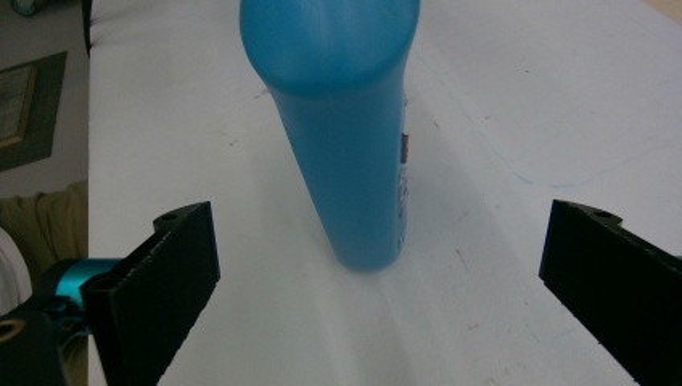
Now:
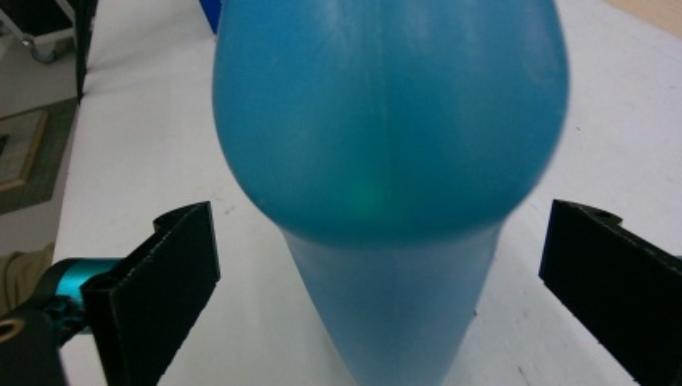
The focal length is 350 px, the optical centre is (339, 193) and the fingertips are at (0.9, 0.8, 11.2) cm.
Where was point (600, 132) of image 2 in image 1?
[545, 75]
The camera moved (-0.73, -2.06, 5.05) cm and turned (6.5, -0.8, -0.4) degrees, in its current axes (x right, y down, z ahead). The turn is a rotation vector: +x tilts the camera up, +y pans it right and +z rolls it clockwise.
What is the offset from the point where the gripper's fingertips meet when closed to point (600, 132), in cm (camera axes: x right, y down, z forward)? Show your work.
Match in image 1: (545, 75)
Lens distortion: small
Without the rotation = (545, 75) rotated by (-6.5, 0.8, 0.4) degrees = (546, 118)
Parallax in x = 546 - 600 = -54 px
Pixels from centre = 546 - 339 = 207 px
Depth = (focal length * move right - pixels from centre * move ahead) / parallax = (350 * (-0.73) - 207 * 5.05) / (-54) = (-255.5 - 1045.35) / (-54) = -1300.85 / (-54) = 24.1 cm
Right of the camera ≈ 18.1 cm
Down from the camera ≈ -4.3 cm
Offset = (right, down, depth) - fingertips = (18.1, -4.3, 24.1) - (0.9, 0.8, 11.2) = (17.2, -5.1, 12.9) cm
Is that point where the fingertips would close? no
